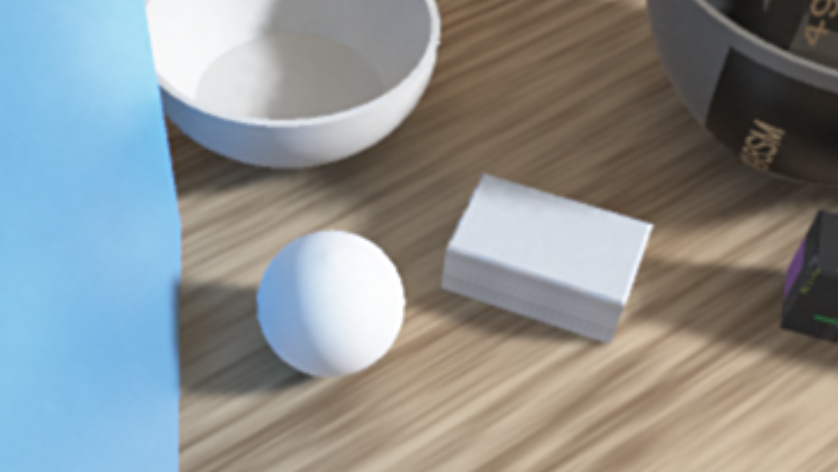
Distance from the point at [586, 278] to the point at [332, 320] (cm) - 8 centimetres
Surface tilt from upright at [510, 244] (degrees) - 90 degrees
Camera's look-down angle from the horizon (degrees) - 49 degrees
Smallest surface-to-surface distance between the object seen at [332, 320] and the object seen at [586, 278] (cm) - 2 centimetres
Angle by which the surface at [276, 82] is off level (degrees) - 0 degrees
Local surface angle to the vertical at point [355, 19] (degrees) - 39 degrees
